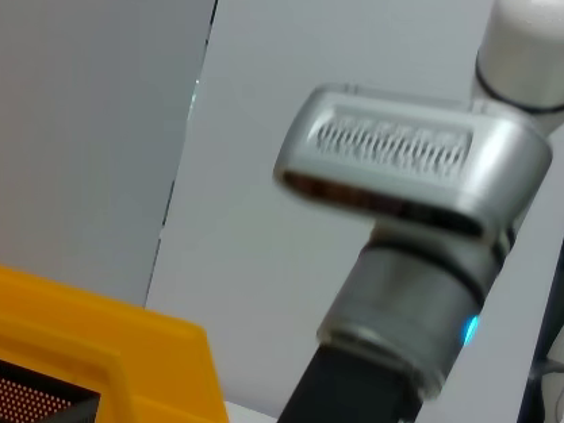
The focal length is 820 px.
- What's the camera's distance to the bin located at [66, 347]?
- 45.1 cm
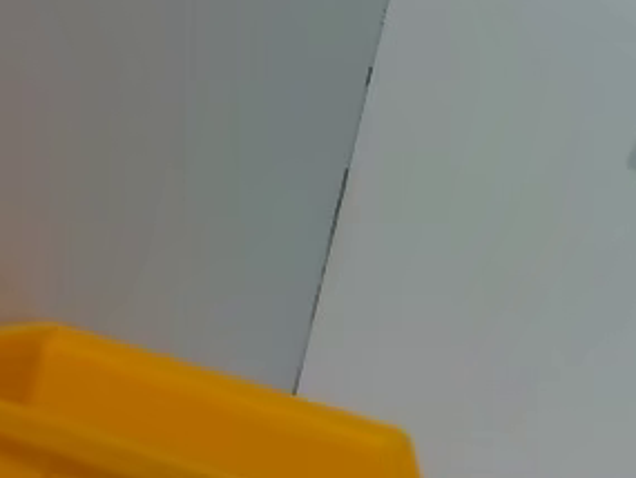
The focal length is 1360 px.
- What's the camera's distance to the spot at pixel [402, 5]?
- 89.1 cm
